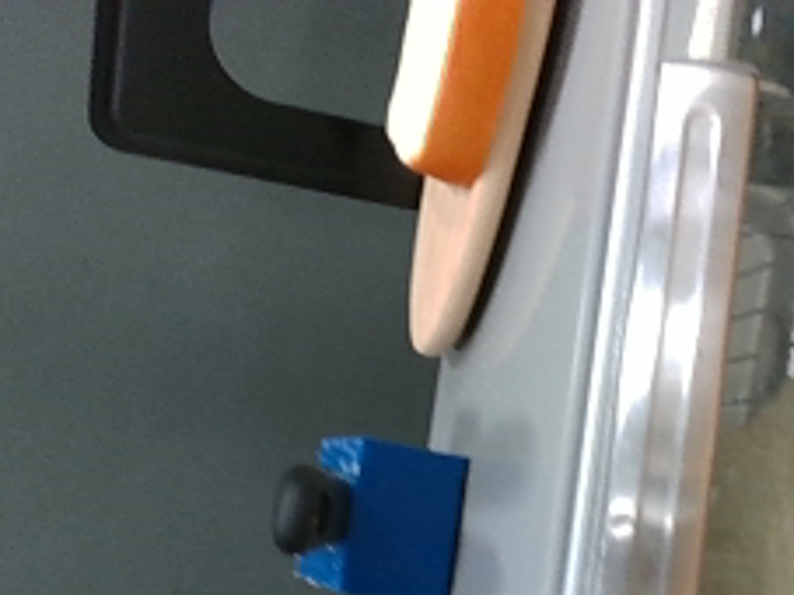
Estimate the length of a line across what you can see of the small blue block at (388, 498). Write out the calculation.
True size ~ 4.8 cm
Opposite edges: (370, 594), (399, 446)
Size in the image = sqrt((399 - 370)**2 + (594 - 446)**2) = 151 px
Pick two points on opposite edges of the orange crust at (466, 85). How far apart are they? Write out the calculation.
True size ~ 1.9 cm
Opposite edges: (442, 77), (502, 97)
Size in the image = sqrt((502 - 442)**2 + (97 - 77)**2) = 63 px
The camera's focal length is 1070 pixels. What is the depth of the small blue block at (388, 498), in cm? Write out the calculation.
Depth = focal length * true size / size in the image = 1070 * 4.8 / 151 = 34.0 cm
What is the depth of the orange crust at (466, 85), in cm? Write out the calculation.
Depth = focal length * true size / size in the image = 1070 * 1.9 / 63 = 32.3 cm
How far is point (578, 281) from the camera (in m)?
0.280
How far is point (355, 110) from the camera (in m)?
0.553
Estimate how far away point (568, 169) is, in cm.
30.5
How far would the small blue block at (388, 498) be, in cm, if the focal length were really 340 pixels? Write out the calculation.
Depth = focal length * true size / size in the image = 340 * 4.8 / 151 = 10.8 cm
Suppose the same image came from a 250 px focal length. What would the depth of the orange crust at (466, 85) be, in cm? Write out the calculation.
Depth = focal length * true size / size in the image = 250 * 1.9 / 63 = 7.5 cm
